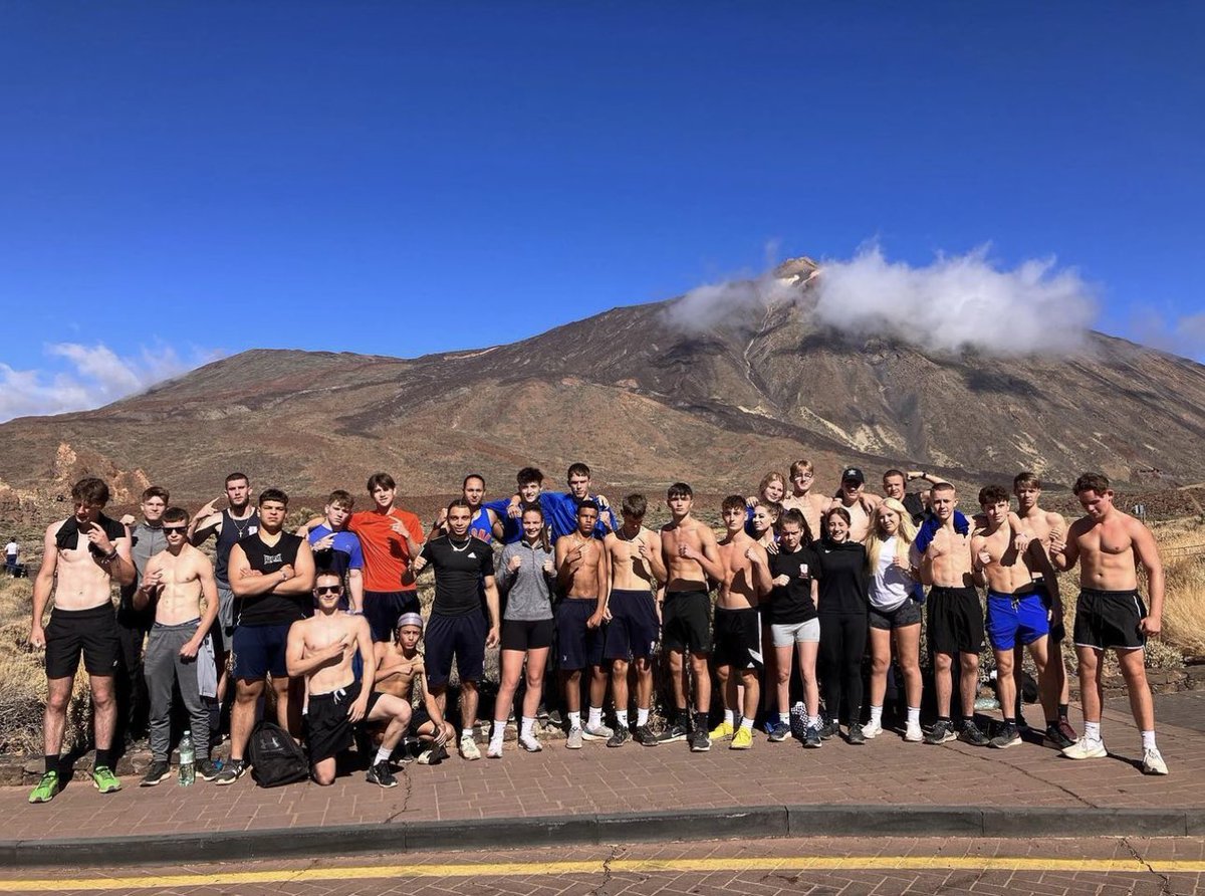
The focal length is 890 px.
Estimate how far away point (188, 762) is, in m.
5.527
